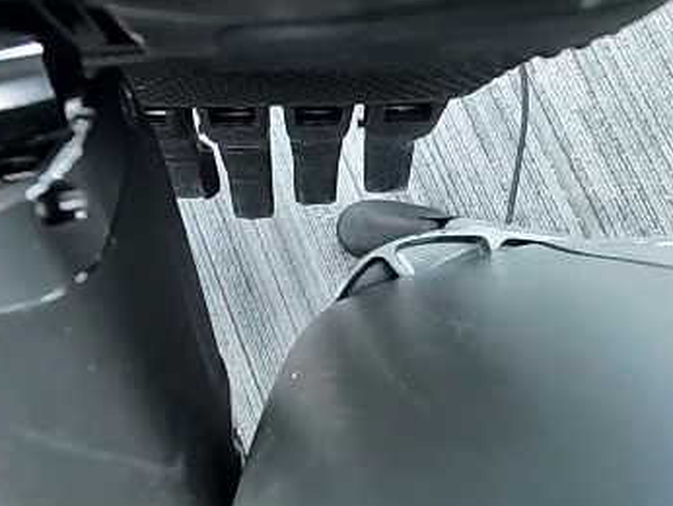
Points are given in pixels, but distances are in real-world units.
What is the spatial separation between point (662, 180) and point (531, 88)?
14.5 cm

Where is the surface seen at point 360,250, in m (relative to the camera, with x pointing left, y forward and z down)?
(-0.023, 0.601, -0.003)

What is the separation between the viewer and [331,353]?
11.6 centimetres

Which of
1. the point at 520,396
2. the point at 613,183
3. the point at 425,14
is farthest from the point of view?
the point at 613,183

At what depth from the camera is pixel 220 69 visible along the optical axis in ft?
0.226

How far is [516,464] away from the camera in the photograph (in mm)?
73

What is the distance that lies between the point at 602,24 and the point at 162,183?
0.175 ft

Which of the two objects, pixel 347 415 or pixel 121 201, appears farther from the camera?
pixel 347 415

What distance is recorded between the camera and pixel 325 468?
0.083 metres

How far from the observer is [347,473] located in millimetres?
81

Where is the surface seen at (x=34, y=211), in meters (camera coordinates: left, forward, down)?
(0.032, 0.059, -0.004)

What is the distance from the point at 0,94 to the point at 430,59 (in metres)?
0.047

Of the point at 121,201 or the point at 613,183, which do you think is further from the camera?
the point at 613,183

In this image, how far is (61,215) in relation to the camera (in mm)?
60

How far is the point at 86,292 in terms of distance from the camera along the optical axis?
0.065 m

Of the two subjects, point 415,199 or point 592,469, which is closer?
point 592,469

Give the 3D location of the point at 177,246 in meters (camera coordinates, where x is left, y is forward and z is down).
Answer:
(0.022, 0.080, -0.001)

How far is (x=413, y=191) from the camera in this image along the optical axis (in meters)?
0.628

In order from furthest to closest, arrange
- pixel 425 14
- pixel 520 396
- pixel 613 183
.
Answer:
pixel 613 183 > pixel 520 396 > pixel 425 14

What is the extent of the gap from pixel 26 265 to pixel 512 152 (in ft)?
1.960

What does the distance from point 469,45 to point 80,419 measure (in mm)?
65

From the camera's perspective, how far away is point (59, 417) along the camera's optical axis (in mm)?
72

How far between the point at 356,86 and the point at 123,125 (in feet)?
0.100
